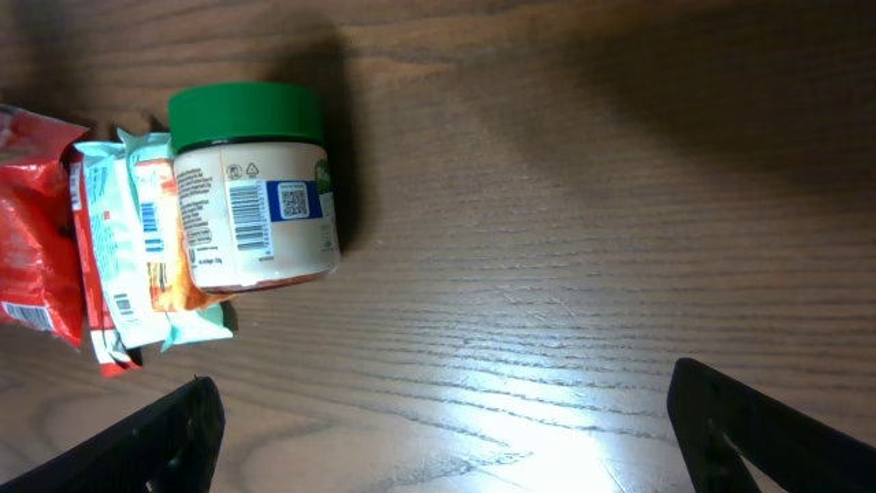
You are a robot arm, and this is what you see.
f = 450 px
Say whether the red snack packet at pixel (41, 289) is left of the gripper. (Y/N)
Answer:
Y
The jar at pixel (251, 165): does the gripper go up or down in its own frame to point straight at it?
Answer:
Shift up.
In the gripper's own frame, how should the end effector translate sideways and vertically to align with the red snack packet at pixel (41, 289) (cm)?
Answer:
Go 26.0 cm left and 7.6 cm down.
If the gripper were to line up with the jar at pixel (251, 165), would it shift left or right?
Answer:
Left, as far as I can tell.
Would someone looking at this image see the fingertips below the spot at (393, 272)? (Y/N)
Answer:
Y.
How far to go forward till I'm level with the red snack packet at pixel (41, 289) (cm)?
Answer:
17.8 cm forward.
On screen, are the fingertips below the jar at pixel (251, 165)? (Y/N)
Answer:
Y.
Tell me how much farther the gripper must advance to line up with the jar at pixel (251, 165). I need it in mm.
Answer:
Something like 104 mm.
